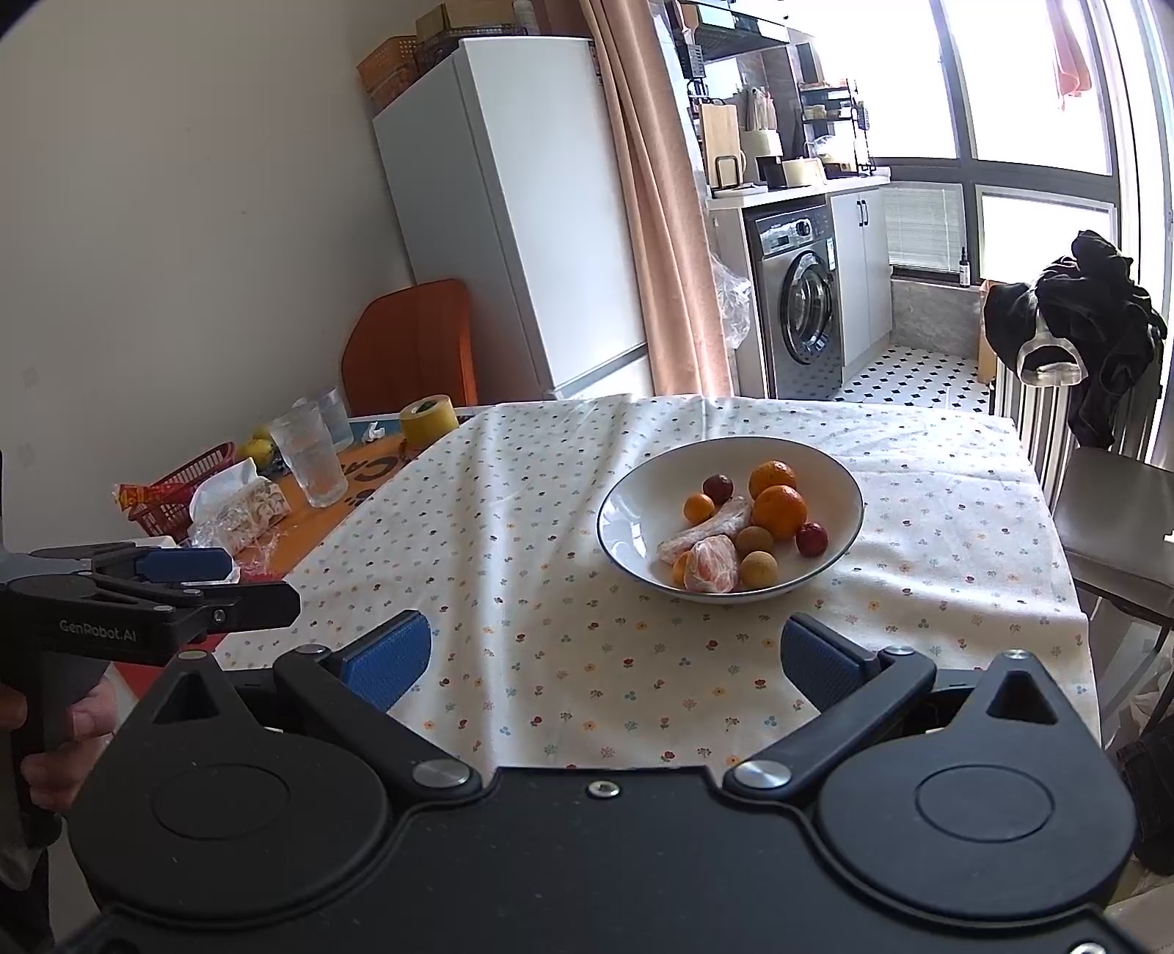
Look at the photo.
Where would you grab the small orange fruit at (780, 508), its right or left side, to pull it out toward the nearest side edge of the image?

Right

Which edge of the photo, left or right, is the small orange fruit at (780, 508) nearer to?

Right

